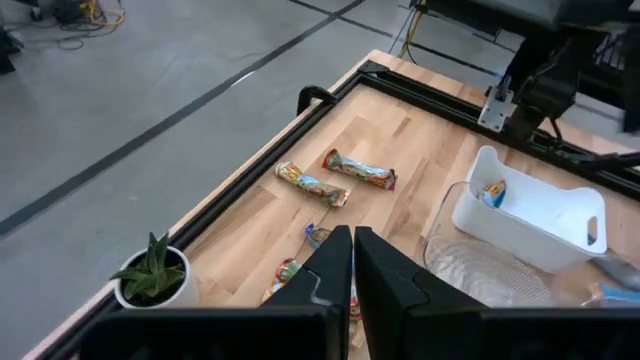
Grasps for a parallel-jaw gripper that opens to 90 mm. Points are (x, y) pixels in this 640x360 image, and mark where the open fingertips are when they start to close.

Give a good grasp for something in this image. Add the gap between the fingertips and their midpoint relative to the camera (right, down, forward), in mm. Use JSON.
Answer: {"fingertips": [[299, 229], [328, 240]], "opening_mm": 46, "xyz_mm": [-13, 77, 483]}

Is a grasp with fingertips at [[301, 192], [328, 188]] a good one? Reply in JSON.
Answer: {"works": false, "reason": "finger_hits_object"}

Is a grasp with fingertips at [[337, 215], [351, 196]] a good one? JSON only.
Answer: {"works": false, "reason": "off_balance"}

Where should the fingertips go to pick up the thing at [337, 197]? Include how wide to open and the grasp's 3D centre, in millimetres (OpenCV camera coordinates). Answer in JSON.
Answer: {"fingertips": [[303, 201], [322, 178]], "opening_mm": 61, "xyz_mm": [-16, 11, 538]}

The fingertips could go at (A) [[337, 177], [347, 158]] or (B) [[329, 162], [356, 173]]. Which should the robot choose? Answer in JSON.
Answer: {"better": "A", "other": "too_narrow"}

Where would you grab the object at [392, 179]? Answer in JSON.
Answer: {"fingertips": [[356, 188], [371, 163]]}

